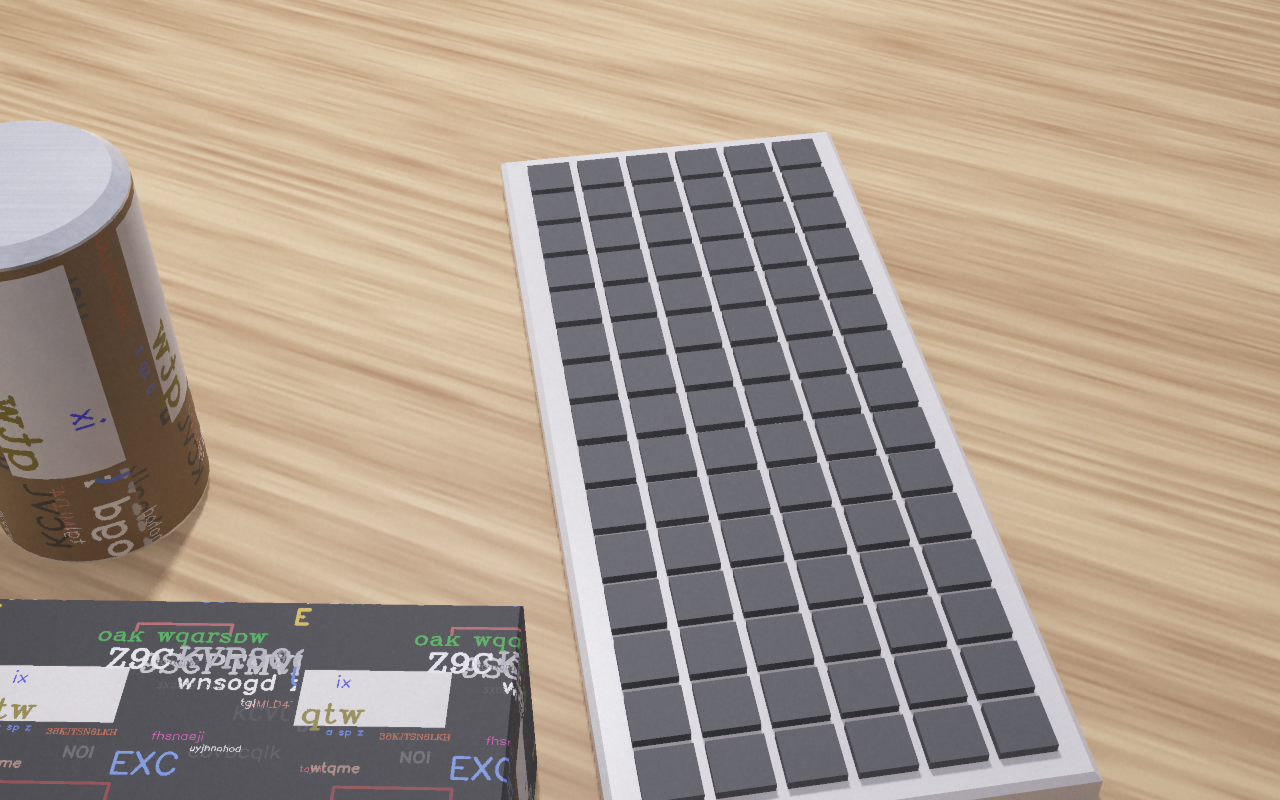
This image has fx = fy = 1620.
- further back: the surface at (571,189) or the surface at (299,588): The surface at (571,189)
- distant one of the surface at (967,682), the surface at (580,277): The surface at (580,277)
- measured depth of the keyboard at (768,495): 49.8 centimeters
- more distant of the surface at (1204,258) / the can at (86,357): The surface at (1204,258)
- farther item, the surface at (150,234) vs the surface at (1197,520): The surface at (150,234)
